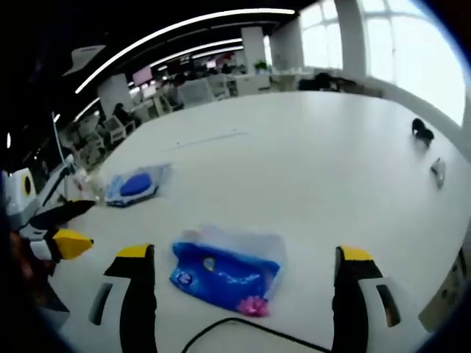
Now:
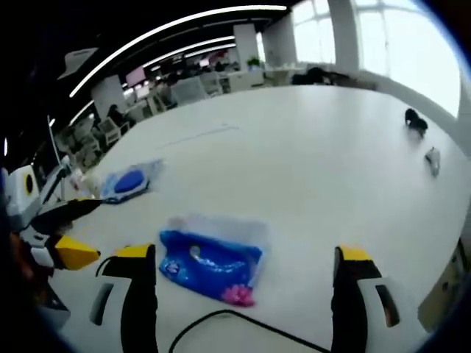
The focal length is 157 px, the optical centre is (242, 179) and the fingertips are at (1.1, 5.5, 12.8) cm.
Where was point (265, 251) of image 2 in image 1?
[282, 265]
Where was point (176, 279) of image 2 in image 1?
[188, 289]
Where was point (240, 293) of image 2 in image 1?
[255, 304]
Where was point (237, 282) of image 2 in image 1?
[252, 293]
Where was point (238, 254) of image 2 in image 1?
[255, 267]
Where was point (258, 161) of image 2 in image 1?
[269, 170]
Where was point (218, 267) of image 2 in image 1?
[233, 279]
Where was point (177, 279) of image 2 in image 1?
[189, 289]
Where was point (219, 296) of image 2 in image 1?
[234, 308]
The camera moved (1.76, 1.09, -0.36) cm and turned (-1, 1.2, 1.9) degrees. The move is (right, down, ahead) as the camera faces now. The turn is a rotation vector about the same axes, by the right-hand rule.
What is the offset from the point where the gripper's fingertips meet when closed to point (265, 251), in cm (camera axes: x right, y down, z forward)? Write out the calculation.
Match in image 1: (282, 265)
Lens distortion: too large to triangulate
Estimated depth ≈ 18.1 cm
Right of the camera ≈ 2.8 cm
Down from the camera ≈ 9.1 cm
From the fingertips = (right, down, depth) − fingertips = (2.8, 9.1, 18.1) − (1.1, 5.5, 12.8) = (1.7, 3.6, 5.3) cm
Between the fingers? no
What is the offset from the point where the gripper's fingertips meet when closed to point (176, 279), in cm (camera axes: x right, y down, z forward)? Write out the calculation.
Match in image 1: (188, 289)
Lens distortion: too large to triangulate
Estimated depth ≈ 15.6 cm
Right of the camera ≈ -8.5 cm
Down from the camera ≈ 12.8 cm
From the fingertips = (right, down, depth) − fingertips = (-8.5, 12.8, 15.6) − (1.1, 5.5, 12.8) = (-9.6, 7.3, 2.8) cm
Between the fingers? no
